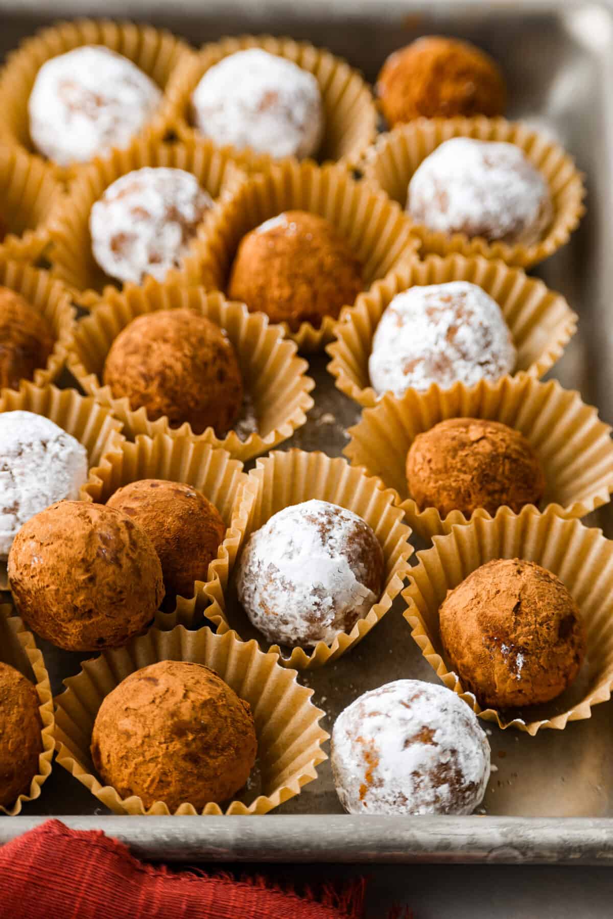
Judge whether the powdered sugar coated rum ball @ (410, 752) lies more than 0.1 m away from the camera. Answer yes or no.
Yes
